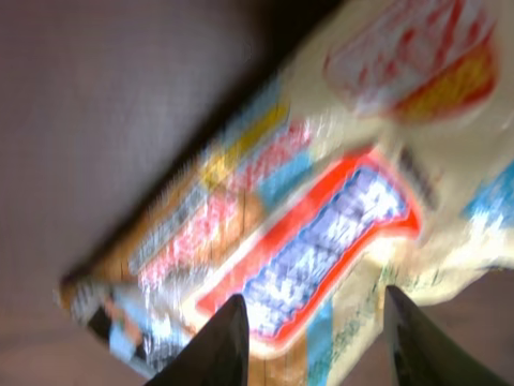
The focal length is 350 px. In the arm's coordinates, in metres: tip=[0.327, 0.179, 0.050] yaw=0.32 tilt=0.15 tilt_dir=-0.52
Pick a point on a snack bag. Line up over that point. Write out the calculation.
Snack bag: pixel (303, 218)
Spot straight below the gripper: (297, 245)
Offset right in the image: about 0.002 m
Offset up in the image: about 0.010 m
Image right, in the arm's axes = (cos(yaw), sin(yaw)) = (cos(0.32), sin(0.32)) = (0.949, 0.315)
Image up, in the arm's axes = (-sin(yaw), cos(yaw)) = (-0.315, 0.949)
Move = offset right * image right + offset up * image up = 0.002 * (0.949, 0.315) + 0.010 * (-0.315, 0.949) = (-0.001, 0.010) m
New position = tip + move = (0.327, 0.179) + (-0.001, 0.010) = (0.326, 0.189) m
Length of the move = sqrt((-0.001)^2 + 0.010^2) = 0.010 m
Already lined up (within 0.02 m)? 0.010 < 0.02, so yes
